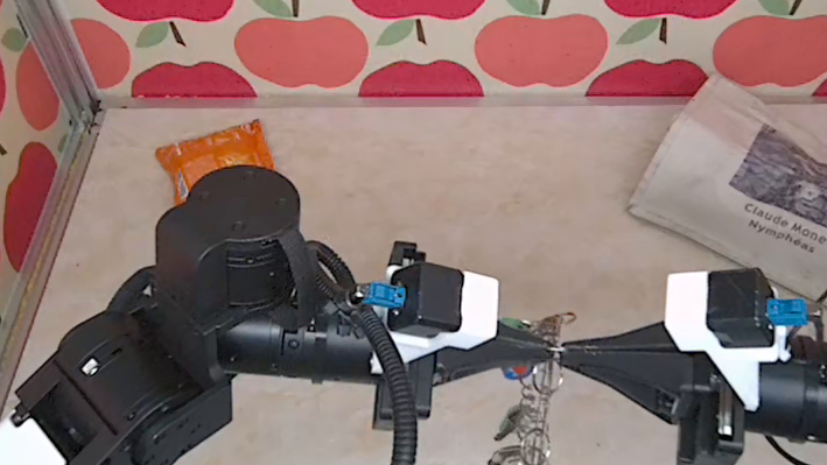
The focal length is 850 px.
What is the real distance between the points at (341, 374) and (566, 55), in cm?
83.0
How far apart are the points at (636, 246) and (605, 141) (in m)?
0.18
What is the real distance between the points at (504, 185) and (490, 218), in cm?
5.8
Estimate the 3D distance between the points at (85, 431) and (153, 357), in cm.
4.7
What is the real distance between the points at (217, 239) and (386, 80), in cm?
87.0
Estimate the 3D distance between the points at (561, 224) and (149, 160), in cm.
56.6
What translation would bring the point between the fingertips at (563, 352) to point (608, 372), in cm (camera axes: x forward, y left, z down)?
-0.1, -2.6, 1.2
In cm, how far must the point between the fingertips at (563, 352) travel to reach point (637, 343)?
4.7
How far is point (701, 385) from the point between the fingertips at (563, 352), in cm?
8.5
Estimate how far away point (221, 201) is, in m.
0.43
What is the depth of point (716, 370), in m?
0.43
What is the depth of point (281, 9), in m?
1.17
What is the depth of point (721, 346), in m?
0.42
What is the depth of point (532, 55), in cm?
122.7
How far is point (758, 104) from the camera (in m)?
1.19
